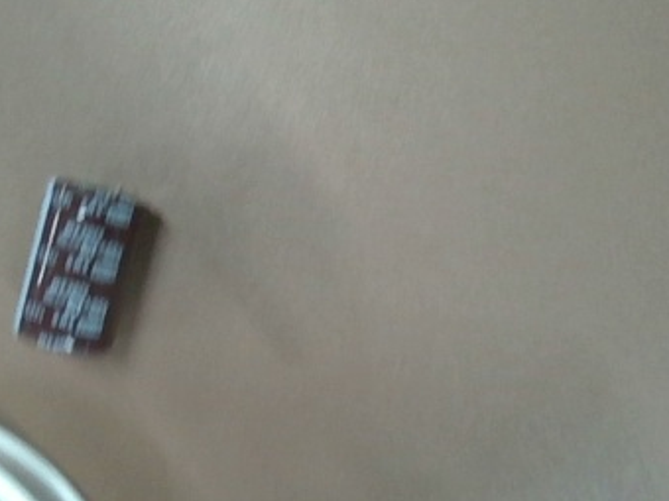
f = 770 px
[request] From the image, estimate how long the dark electrolytic capacitor at (87,224) really is. Use m.
[reply] Estimated 0.049m.
[request] the dark electrolytic capacitor at (87,224) how wide
Use m.
[reply] About 0.026m across.
[request] What's the range from the camera to the dark electrolytic capacitor at (87,224), in m?
[reply] Looks like 0.212m.
